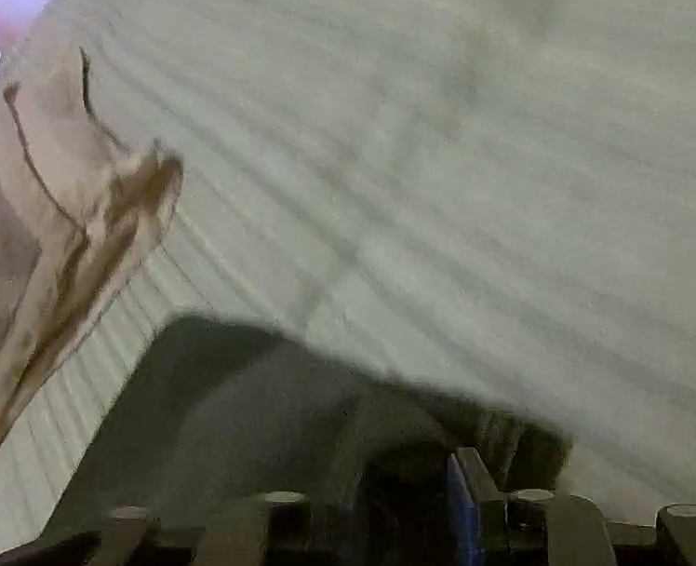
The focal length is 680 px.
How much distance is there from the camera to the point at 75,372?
38.1 centimetres

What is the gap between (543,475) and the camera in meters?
0.188

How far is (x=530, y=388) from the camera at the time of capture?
0.670ft

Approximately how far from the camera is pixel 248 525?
0.086 metres

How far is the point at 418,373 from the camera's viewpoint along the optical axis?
9.18 inches

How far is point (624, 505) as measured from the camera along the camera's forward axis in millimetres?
168

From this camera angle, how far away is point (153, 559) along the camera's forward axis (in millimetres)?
80

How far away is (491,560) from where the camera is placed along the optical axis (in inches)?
3.55
